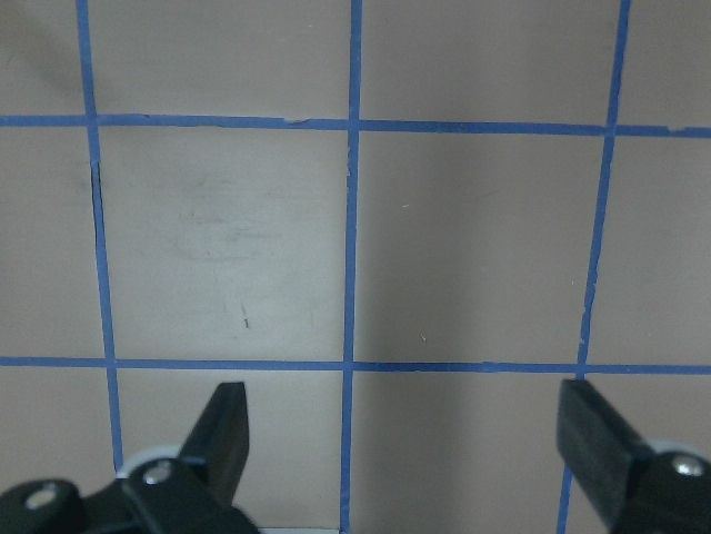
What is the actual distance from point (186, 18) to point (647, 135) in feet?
1.420

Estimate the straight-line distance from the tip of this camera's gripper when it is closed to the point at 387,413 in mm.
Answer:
398

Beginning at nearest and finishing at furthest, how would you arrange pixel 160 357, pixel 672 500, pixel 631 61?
pixel 672 500, pixel 631 61, pixel 160 357

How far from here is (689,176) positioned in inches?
19.43

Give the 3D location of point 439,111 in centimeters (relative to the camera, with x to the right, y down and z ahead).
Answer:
(6.9, -14.1, 47.7)

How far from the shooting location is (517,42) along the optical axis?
46.5 cm

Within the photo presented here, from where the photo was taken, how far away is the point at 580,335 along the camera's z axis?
20.68 inches

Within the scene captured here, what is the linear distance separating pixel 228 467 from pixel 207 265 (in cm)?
40.0

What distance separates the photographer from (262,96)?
47.1 cm

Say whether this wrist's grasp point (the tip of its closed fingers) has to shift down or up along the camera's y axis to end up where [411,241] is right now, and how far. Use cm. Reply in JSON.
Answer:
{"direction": "up", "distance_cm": 6.1}

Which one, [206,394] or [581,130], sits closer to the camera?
[581,130]

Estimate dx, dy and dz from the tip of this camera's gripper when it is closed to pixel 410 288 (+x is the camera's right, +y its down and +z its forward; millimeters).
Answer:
(34, -15, 353)

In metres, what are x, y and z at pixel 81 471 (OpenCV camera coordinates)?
(-0.300, 0.218, 0.548)

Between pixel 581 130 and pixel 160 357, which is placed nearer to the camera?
pixel 581 130

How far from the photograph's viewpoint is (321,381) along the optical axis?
531 mm

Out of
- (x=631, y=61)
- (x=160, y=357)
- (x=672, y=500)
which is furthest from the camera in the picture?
(x=160, y=357)

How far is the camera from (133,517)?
3.50 inches

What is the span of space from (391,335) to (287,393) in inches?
4.85

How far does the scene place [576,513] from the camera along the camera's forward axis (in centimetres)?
56.9

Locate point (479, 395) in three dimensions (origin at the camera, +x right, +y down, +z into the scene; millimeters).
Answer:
(119, 135, 537)

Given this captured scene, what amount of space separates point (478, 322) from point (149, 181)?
344 mm

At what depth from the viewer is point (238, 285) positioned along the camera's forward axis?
508 mm

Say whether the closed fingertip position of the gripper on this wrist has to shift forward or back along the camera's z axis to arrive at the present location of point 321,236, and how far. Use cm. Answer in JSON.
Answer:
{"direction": "forward", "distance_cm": 34.1}

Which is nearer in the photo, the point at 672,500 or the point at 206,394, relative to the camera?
the point at 672,500

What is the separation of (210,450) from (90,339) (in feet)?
1.551

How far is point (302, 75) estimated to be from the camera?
468mm

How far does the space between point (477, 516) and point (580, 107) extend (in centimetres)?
43.7
